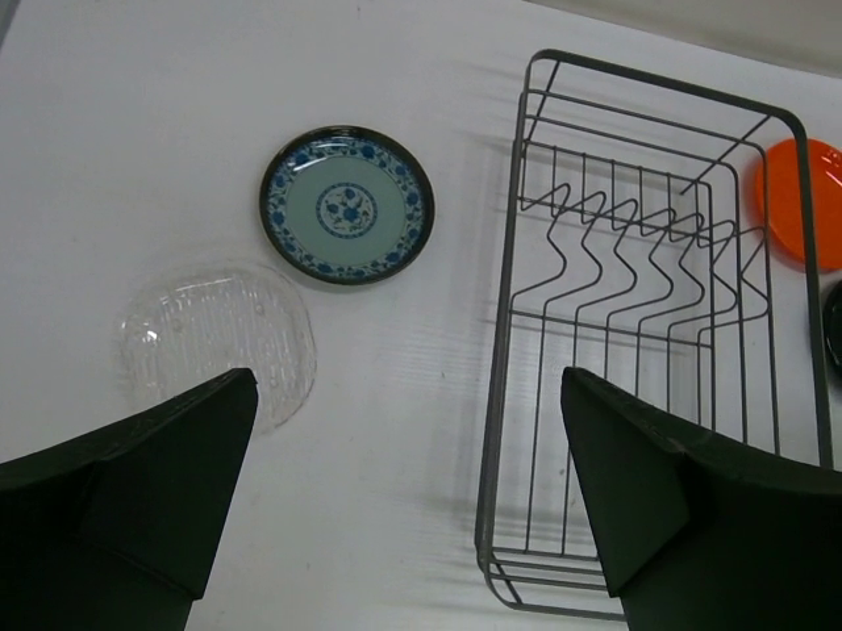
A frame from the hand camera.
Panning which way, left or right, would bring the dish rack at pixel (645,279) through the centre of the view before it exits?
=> right
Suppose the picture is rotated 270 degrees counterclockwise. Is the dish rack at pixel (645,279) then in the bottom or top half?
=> bottom
